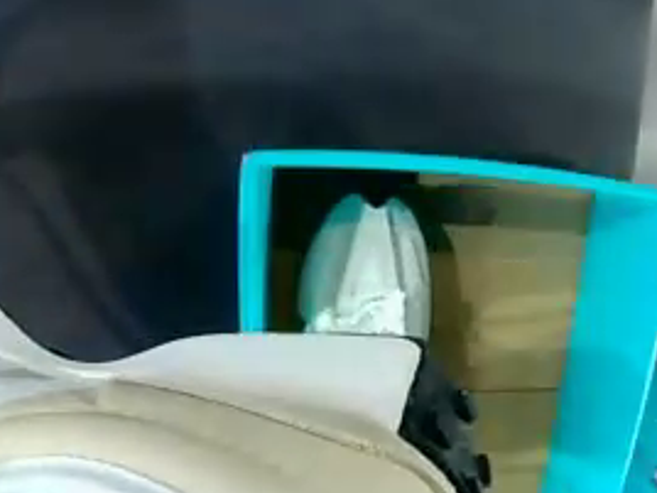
Give an estimate of the distance between the spot at pixel 643,165 and the spot at pixel 398,271. [m]
0.282 m.
Can you measure the spot at pixel 199,271 to the spot at pixel 655,347 in m?
0.385 m.
Which is the more distant of the spot at pixel 109,332 and the spot at pixel 398,271?
The spot at pixel 109,332.
Which would the camera see as farther away: the spot at pixel 628,241 or the spot at pixel 199,271?
The spot at pixel 199,271.
